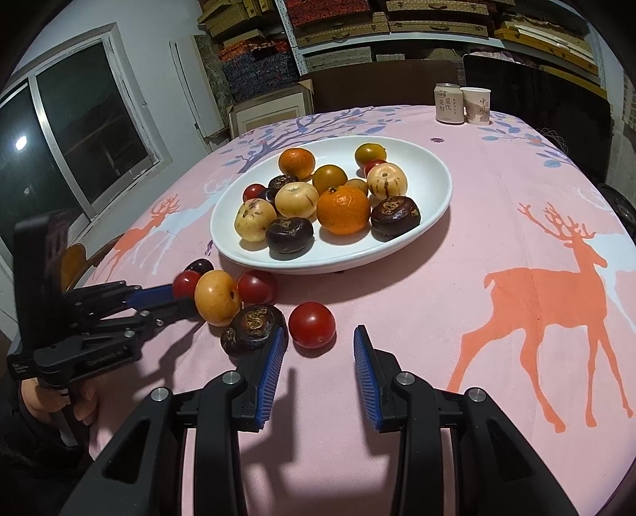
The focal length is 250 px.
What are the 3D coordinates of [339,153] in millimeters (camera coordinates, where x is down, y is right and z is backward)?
(-168, 27, -323)

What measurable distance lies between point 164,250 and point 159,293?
0.499ft

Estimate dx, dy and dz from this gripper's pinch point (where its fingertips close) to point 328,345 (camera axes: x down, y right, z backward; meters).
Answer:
(0.013, 0.004, -0.027)

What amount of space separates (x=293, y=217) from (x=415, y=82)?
1.296 meters

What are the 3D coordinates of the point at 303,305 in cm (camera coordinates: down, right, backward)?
(2.2, -1.1, -15.5)

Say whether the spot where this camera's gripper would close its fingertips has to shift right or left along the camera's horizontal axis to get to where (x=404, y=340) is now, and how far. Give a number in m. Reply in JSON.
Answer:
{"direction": "right", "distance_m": 0.052}

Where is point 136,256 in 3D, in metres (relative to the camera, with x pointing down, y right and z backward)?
(-0.023, -0.295, -0.313)

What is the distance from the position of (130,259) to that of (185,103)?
146.6 centimetres

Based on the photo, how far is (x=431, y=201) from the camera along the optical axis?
0.670ft

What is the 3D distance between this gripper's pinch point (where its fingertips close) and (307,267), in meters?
0.050

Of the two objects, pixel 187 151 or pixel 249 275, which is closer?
pixel 249 275

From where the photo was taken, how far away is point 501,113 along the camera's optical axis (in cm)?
41.6

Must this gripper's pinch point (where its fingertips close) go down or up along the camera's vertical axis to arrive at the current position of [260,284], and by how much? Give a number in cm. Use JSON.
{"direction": "up", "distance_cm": 2.6}

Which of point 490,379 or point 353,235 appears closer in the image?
point 490,379

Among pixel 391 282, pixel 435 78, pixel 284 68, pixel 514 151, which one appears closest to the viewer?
pixel 391 282

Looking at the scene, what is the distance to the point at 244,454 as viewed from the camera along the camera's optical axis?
11.3cm

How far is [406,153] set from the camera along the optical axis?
0.875ft

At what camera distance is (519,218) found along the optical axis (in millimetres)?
184

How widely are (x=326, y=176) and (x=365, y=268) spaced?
0.356ft

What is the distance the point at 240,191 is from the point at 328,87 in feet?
4.197

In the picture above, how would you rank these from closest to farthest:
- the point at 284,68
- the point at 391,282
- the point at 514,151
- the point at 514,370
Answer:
the point at 514,370 → the point at 391,282 → the point at 514,151 → the point at 284,68

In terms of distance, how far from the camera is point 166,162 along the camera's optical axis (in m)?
1.202

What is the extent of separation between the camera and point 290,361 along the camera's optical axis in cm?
15.4

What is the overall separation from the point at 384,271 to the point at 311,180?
17.8 cm

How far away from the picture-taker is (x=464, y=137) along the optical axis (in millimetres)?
344

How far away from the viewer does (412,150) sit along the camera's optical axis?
259 millimetres
